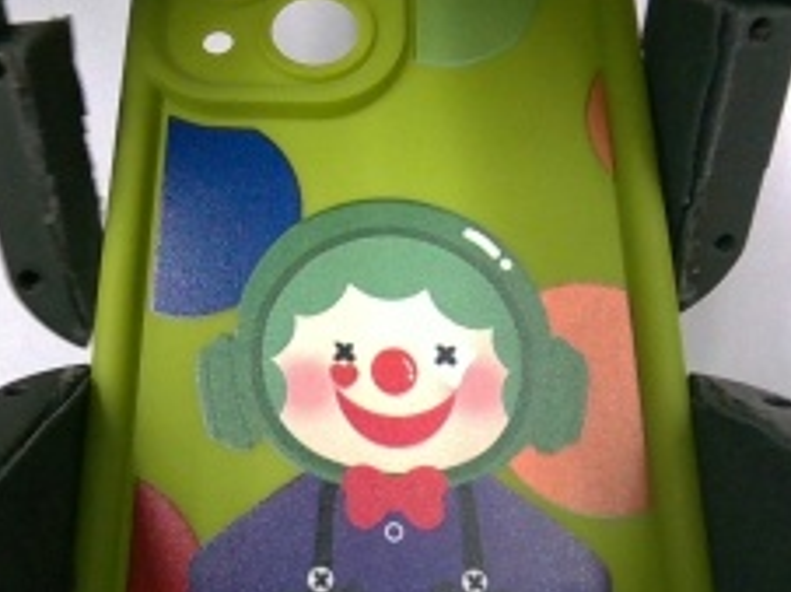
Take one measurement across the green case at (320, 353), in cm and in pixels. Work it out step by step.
Actual size: about 6.6 cm
Endpoints: (96, 353), (680, 353)
Size in the image = 680 - 96 = 584 px
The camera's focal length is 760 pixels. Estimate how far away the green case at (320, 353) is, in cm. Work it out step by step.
Distance = focal length * actual size / size in the image = 760 * 6.6 / 584 = 8.6 cm
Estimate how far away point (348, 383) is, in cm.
8.5
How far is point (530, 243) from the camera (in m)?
0.091
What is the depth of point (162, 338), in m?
0.087
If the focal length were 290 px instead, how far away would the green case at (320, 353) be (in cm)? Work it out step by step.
Distance = focal length * actual size / size in the image = 290 * 6.6 / 584 = 3.3 cm
